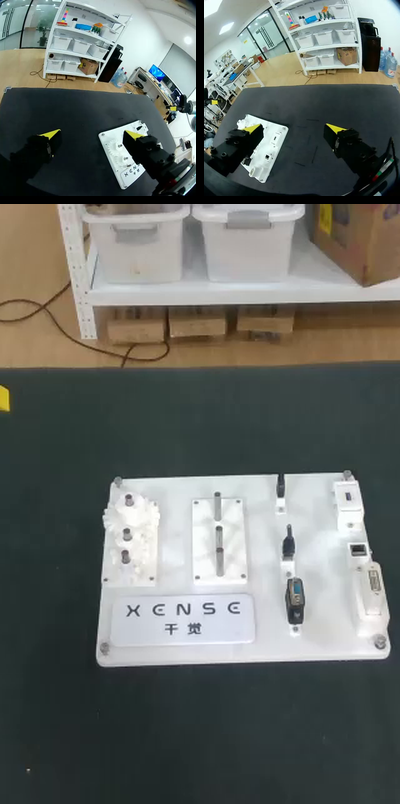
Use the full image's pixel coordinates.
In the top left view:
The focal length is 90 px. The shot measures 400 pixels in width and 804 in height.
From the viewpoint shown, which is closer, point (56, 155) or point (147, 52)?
point (56, 155)

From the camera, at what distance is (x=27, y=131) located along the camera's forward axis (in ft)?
0.567

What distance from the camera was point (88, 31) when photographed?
108.4 centimetres

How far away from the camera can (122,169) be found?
0.701 feet

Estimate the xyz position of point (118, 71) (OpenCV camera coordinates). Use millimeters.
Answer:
(516, -664, 2068)

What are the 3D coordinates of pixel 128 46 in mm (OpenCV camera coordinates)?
(834, -1356, 1871)

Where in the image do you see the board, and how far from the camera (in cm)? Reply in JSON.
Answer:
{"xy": [109, 141], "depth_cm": 27.9}

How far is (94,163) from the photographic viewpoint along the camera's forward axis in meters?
0.210

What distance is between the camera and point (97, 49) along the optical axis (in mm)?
1315

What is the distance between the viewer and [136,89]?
254.3 centimetres

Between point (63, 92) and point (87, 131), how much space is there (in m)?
0.194

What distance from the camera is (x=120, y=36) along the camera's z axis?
4.041 ft

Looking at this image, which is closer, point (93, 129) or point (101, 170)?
point (101, 170)

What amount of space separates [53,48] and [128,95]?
4.149 ft

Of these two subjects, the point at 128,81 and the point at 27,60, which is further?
the point at 128,81

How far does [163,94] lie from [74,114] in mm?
2546

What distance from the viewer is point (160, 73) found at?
2326 mm

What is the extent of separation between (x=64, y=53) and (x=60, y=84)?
52.4 cm
